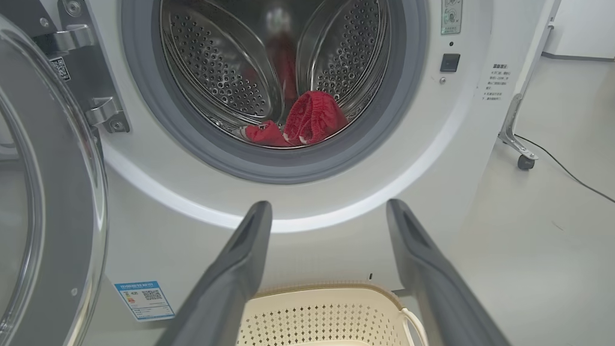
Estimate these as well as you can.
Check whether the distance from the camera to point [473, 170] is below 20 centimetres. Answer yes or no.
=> No.
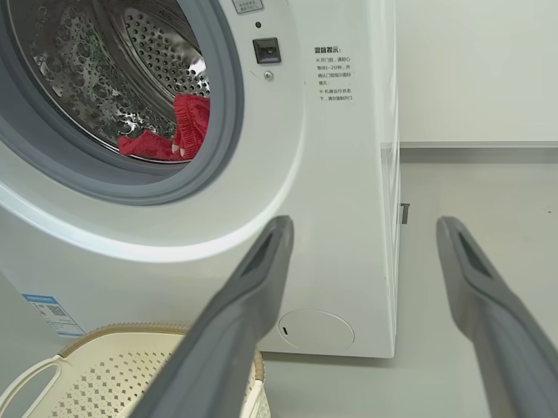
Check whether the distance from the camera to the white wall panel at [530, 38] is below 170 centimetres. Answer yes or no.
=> Yes.
